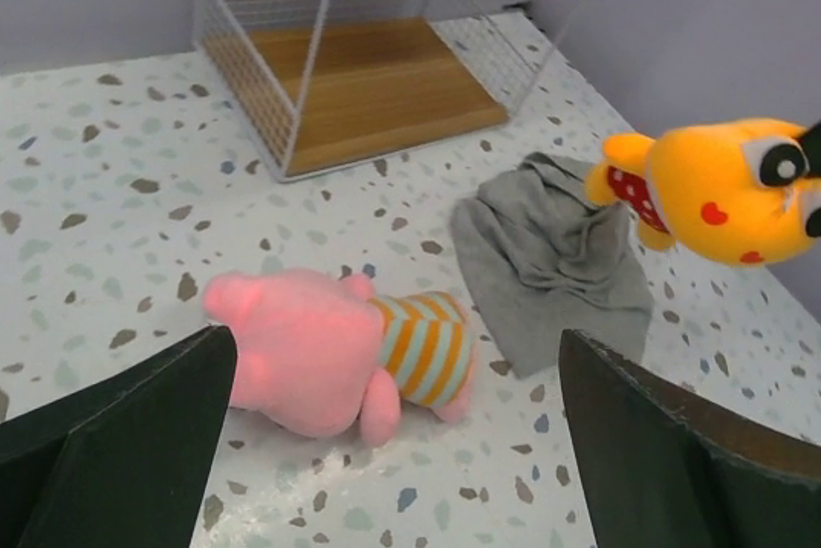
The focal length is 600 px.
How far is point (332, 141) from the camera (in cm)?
57.5
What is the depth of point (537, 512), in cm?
44.4
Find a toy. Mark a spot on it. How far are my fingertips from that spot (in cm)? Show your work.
Where the fingertips would meet: pixel (395, 340), depth ~ 14.8 cm
Toy: pixel (746, 192), depth ~ 34.8 cm
Forward = object depth - fingertip depth = 34.8 - 14.8 = 20.0 cm
Right of the fingertips ~ 19.5 cm
Down from the fingertips ~ -5.4 cm
Straight-line distance = sqrt(forward**2 + right**2 + down**2) = sqrt(20.0**2 + 19.5**2 + (-5.4)**2) = 28.5 cm
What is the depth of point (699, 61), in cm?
77.7
